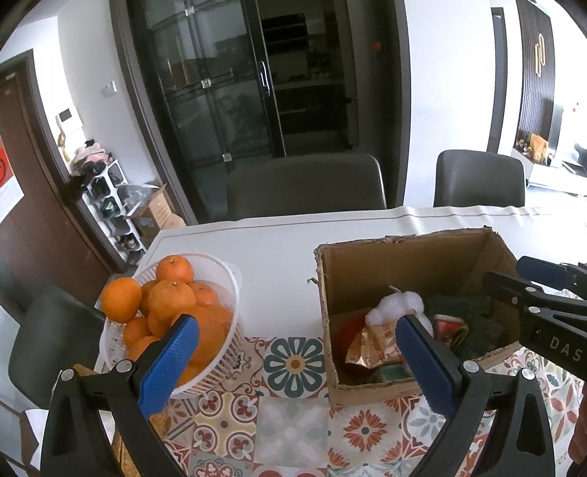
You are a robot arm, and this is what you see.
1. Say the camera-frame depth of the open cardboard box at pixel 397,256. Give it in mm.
Close to 252 mm.
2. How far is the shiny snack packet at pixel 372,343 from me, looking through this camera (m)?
0.213 m or so.
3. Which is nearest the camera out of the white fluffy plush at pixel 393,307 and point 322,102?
That's the white fluffy plush at pixel 393,307.
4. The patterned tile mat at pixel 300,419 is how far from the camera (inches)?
Approximately 9.4 in.
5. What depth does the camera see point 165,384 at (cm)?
Around 7.0 cm.
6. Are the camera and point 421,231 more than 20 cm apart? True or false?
true
